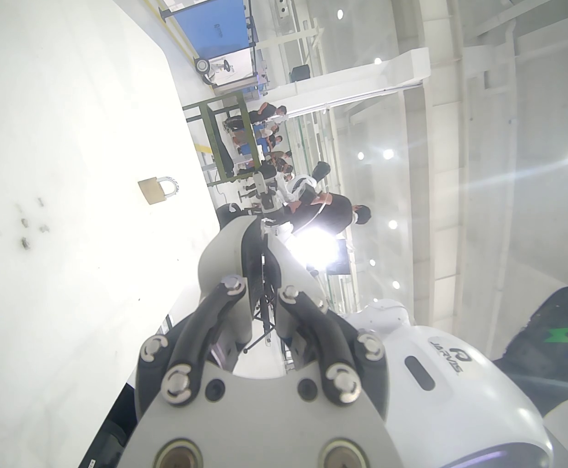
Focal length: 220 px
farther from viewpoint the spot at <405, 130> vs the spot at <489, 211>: the spot at <405, 130>
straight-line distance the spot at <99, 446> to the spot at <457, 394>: 0.80 m
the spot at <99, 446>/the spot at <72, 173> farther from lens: the spot at <99, 446>
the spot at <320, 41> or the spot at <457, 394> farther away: the spot at <320, 41>
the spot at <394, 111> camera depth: 3.84 m
